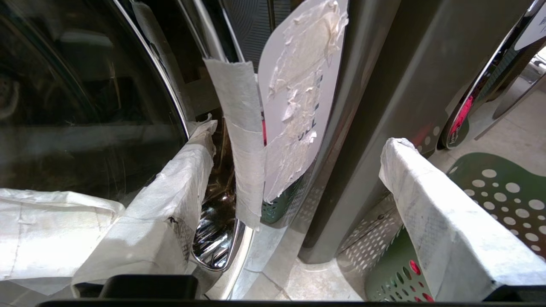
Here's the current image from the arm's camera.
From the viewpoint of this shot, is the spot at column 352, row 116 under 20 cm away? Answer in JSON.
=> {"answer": false}
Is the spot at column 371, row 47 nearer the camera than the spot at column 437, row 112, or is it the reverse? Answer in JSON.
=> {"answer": "spot at column 371, row 47"}
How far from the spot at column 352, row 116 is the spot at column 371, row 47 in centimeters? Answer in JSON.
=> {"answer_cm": 6.8}
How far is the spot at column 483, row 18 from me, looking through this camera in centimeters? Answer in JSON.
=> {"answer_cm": 20.3}
